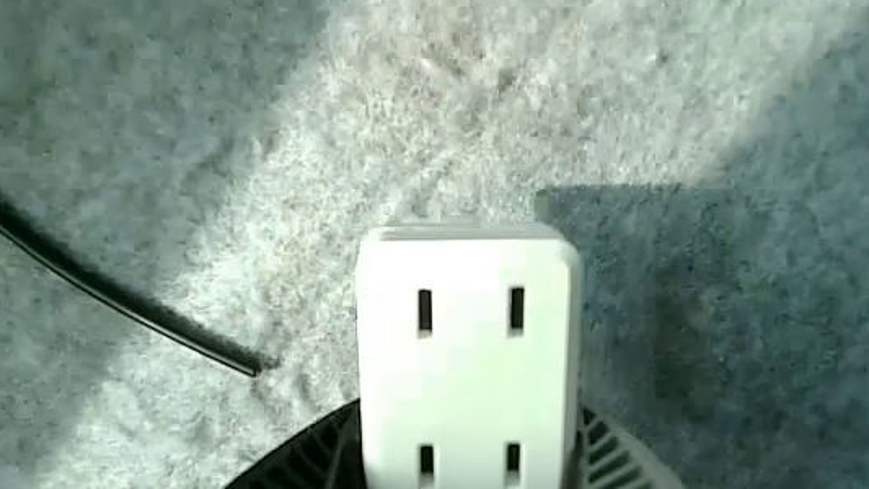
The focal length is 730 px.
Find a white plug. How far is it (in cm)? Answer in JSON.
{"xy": [470, 310], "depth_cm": 10.5}
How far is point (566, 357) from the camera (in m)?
0.107
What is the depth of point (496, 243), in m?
0.102
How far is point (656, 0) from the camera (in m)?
0.136
